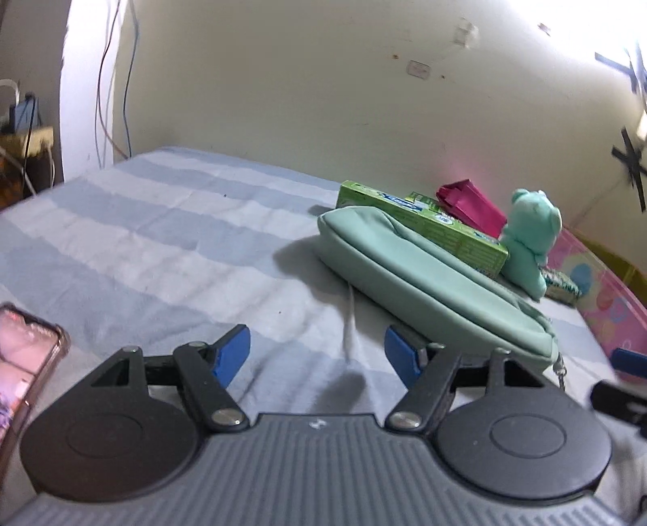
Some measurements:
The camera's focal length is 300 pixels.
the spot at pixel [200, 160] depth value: 447 millimetres
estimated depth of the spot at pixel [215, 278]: 213 millimetres
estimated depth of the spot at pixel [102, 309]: 159 millimetres
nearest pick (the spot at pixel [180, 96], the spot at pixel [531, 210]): the spot at pixel [531, 210]
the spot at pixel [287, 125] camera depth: 455 millimetres
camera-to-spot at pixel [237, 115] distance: 459 millimetres
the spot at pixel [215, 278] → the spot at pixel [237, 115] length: 362 millimetres
